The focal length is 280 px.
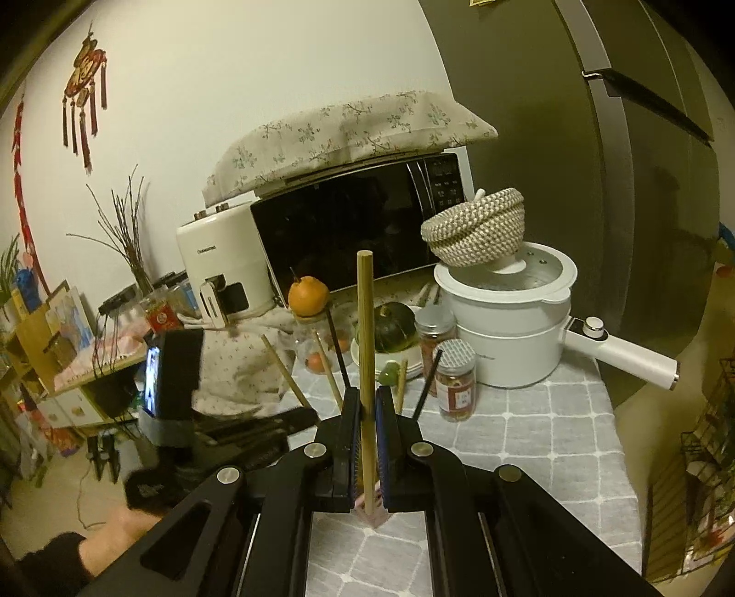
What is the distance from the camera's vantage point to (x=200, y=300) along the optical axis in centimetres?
64.2

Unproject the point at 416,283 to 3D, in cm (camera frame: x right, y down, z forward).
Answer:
(11.3, -9.5, 67.1)

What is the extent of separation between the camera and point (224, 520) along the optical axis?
1.83 inches

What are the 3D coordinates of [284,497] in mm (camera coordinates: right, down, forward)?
(-20, 41, 56)

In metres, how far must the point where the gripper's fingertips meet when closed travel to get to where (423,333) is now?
0.269

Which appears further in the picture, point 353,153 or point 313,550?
point 353,153

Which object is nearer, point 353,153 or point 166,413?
point 166,413

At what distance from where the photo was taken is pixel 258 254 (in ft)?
2.146

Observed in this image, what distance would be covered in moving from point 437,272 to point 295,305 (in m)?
0.256

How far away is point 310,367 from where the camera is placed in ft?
1.896

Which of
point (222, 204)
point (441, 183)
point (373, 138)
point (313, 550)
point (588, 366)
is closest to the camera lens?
point (313, 550)

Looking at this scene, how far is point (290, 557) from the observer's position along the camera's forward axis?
0.040m

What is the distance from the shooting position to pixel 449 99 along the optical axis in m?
0.411

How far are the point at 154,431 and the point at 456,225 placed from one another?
1.263ft

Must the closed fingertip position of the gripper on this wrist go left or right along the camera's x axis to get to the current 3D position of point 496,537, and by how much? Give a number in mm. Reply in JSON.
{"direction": "right", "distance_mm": 30}

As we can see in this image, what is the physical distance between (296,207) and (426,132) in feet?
0.968

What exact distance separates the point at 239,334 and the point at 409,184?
0.524 m

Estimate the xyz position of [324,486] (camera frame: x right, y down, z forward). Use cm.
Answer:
(-1.2, 4.4, 6.6)

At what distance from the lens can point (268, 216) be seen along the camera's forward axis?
51.1 centimetres

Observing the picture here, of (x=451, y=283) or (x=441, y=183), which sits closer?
(x=451, y=283)

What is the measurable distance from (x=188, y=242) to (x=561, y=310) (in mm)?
767

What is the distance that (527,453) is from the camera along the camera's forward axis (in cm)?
31.0

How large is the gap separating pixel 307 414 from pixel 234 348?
1.586ft

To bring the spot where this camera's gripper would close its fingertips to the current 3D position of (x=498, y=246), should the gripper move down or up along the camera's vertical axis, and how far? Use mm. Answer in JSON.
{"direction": "up", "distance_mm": 140}

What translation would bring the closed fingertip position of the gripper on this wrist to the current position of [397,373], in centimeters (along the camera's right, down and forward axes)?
(4.2, 4.2, 30.7)

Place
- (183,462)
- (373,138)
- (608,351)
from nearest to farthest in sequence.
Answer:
(183,462) → (608,351) → (373,138)

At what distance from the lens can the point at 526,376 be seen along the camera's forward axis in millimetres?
383
